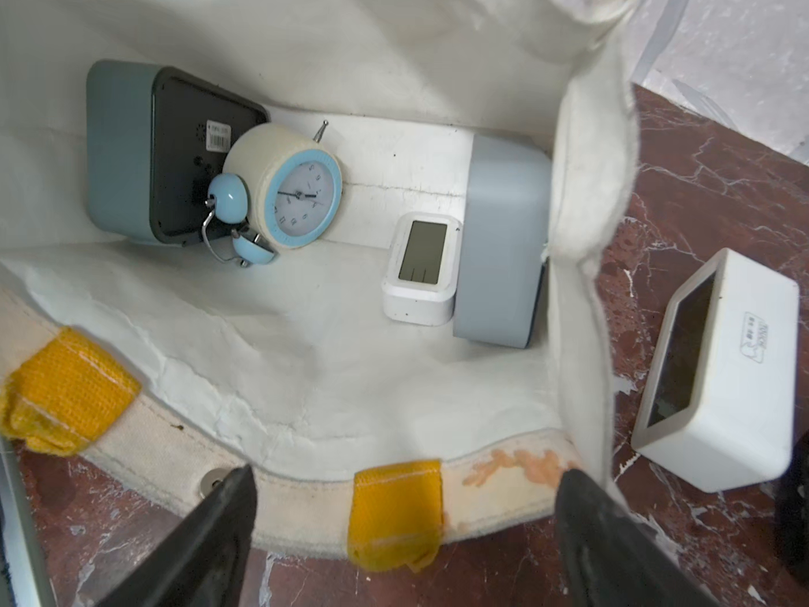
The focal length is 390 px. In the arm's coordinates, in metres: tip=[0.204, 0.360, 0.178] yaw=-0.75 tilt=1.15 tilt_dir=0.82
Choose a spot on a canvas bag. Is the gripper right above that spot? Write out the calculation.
Canvas bag: pixel (41, 94)
Where the gripper would land: (403, 525)
Offset right in the image ≈ -0.193 m
Offset up in the image ≈ 0.172 m
Image right, in the arm's axes = (cos(yaw), sin(yaw)) = (cos(-0.75), sin(-0.75)) = (0.732, -0.682)
Image up, in the arm's axes = (-sin(yaw), cos(yaw)) = (0.682, 0.732)
Move = offset right · image right + offset up · image up = -0.193 · (0.732, -0.682) + 0.172 · (0.682, 0.732) = (-0.024, 0.258) m
Target = tip + move = (0.204, 0.360) + (-0.024, 0.258) = (0.180, 0.618) m
Distance to move = √((-0.024)² + 0.258²) = 0.259 m
Lined up (within 0.02 m)? 0.259 ≥ 0.02, so no
